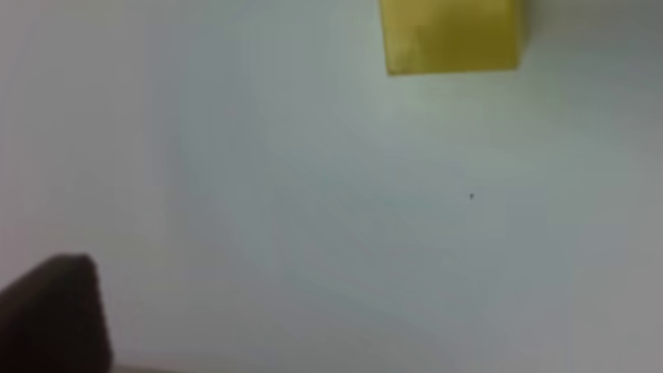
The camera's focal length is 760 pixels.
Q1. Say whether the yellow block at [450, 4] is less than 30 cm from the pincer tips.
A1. yes

